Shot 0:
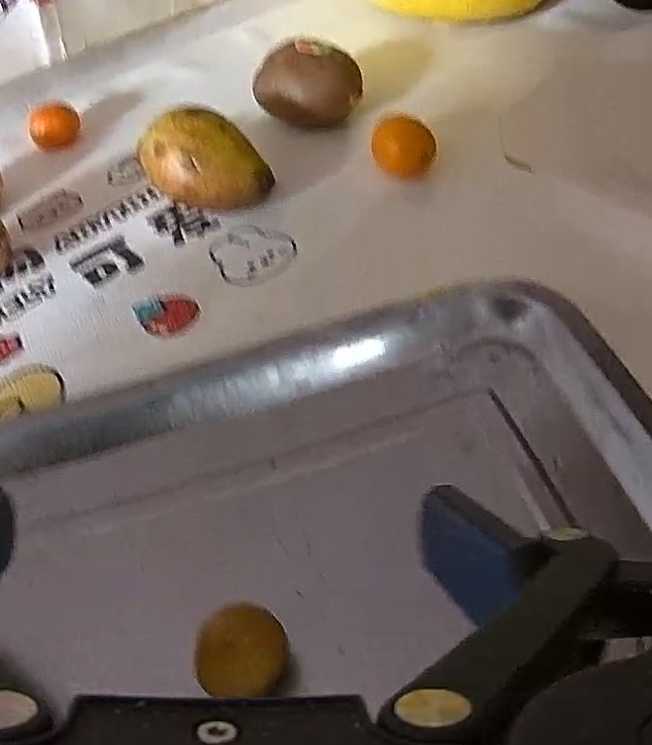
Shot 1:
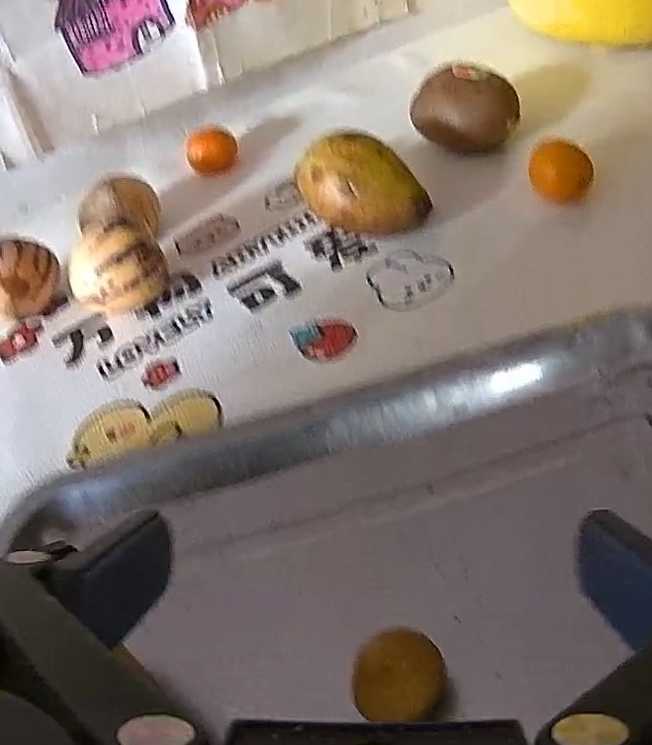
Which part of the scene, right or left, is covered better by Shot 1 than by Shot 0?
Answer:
left
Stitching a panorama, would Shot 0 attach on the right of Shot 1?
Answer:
yes
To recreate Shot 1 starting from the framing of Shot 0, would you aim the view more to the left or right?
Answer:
left
